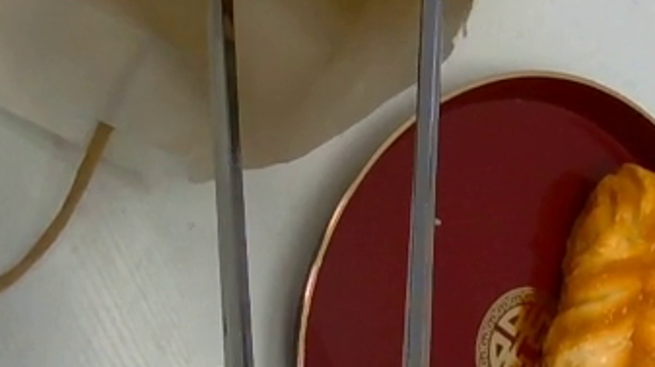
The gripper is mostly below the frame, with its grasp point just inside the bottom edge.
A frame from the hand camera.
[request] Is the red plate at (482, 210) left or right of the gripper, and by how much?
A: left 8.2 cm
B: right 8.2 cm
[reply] B
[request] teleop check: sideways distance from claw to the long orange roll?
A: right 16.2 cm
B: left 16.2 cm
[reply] A
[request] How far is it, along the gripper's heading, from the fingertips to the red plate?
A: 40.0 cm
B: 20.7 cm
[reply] B
